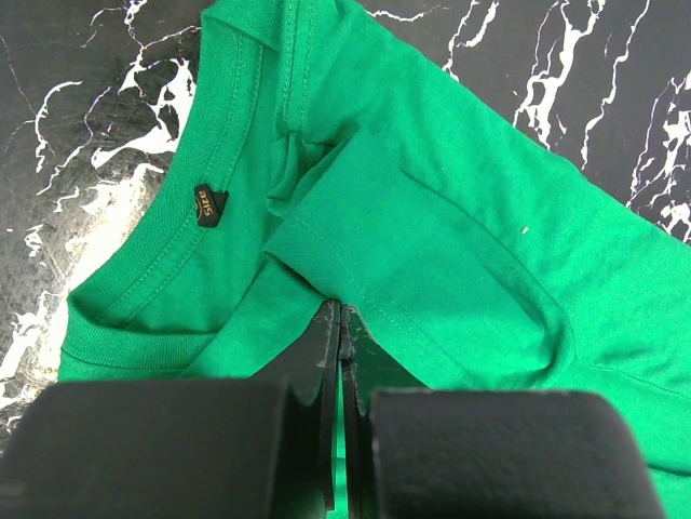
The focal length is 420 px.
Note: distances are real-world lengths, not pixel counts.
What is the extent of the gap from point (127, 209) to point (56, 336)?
64 mm

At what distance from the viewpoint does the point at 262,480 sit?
0.034 m

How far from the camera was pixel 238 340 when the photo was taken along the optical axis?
19.2 cm

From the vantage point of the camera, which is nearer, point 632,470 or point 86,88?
point 632,470

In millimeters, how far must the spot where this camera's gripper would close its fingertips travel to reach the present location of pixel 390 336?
60

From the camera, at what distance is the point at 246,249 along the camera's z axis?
19.0 cm

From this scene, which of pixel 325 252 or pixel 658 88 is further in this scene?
pixel 658 88

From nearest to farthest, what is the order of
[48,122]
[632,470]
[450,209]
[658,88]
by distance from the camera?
[632,470]
[48,122]
[450,209]
[658,88]

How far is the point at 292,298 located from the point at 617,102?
8.67 inches

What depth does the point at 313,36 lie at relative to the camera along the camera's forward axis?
0.172 m

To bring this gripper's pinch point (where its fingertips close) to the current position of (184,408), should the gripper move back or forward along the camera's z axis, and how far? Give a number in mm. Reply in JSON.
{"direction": "back", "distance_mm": 116}

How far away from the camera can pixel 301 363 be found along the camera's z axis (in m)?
0.092

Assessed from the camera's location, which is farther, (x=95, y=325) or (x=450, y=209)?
(x=450, y=209)

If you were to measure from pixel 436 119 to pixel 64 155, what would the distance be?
0.545ft

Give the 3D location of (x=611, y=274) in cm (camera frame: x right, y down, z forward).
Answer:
(15.6, 0.6, 24.6)

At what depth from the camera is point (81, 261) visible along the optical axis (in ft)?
0.589

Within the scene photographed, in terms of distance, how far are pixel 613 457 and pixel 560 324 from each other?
0.227 meters

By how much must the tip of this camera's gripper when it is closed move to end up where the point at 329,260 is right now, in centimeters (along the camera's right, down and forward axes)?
(-0.6, -2.1, 3.7)

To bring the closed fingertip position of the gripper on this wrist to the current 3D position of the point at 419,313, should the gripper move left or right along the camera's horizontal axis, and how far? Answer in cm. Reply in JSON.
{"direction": "right", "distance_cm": 3.7}

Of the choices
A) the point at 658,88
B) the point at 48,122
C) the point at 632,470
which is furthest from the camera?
the point at 658,88

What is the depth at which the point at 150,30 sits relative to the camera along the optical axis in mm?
174

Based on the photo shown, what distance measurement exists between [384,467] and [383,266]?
0.544ft

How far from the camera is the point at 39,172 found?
0.559ft

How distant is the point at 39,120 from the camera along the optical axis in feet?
0.550

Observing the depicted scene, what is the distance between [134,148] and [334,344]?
0.134 meters

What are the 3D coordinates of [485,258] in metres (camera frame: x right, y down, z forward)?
(0.074, -0.002, 0.224)

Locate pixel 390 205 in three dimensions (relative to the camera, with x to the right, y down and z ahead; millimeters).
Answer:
(20, -27, 196)
